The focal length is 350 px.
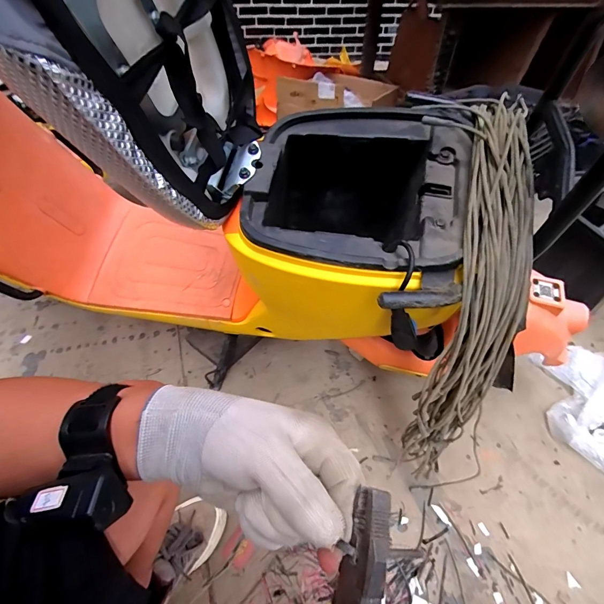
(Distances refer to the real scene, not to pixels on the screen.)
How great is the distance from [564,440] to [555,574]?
0.872 feet

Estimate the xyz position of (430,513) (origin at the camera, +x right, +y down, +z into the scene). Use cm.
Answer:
(25.9, 42.6, 69.8)

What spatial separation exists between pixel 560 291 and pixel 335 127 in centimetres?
47.2

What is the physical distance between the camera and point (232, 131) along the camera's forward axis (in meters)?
0.45

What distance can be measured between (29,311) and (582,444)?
145.0 cm

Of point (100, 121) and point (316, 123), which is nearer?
point (100, 121)

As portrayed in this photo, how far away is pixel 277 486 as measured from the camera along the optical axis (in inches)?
7.45

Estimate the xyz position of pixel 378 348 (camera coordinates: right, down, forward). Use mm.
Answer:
(157, 96, 710)

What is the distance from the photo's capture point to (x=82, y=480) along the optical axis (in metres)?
0.23

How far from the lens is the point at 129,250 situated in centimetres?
77.5

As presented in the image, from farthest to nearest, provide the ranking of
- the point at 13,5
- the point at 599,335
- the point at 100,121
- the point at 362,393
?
the point at 599,335 > the point at 362,393 > the point at 100,121 > the point at 13,5

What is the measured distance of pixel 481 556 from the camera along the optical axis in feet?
2.14

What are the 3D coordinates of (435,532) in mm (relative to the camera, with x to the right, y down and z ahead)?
(261, 451, 676)

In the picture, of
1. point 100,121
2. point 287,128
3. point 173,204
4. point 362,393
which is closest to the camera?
point 100,121

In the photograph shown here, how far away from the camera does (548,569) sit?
638 millimetres

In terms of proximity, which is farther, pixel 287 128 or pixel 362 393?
pixel 362 393

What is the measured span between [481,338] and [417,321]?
95 millimetres

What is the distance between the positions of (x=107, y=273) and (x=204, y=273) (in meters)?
0.20

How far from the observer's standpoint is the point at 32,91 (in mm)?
236

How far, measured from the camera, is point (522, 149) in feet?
1.28

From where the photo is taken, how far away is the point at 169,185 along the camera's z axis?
1.124 feet

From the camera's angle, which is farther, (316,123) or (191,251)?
(191,251)

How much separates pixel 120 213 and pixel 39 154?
18.4 centimetres
